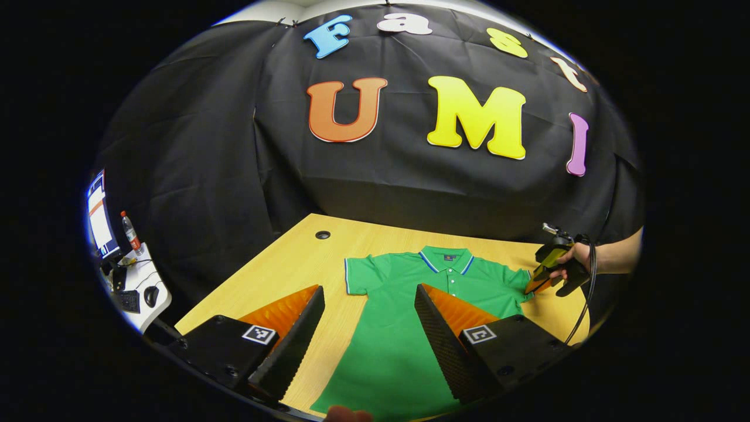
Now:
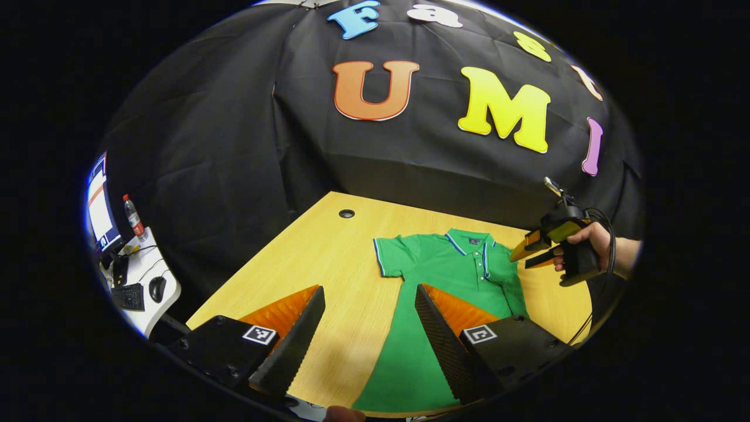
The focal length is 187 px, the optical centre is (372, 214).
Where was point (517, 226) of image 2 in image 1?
[499, 238]
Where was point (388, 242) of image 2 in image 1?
[358, 262]
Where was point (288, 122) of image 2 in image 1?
[268, 146]
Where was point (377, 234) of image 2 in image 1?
[348, 254]
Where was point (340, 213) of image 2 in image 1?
[316, 234]
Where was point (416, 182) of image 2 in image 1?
[389, 201]
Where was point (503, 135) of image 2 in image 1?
[475, 145]
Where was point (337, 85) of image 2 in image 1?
[311, 108]
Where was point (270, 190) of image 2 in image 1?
[255, 211]
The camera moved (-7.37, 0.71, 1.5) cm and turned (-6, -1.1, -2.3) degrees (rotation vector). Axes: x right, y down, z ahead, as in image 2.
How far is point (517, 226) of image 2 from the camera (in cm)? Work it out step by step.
Match in image 1: (499, 238)
Lens distortion: too large to triangulate
Depth by eye ≈ 58.2 cm
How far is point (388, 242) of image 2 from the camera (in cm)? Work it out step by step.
Match in image 1: (358, 262)
Lens distortion: too large to triangulate
Depth by eye ≈ 48.2 cm
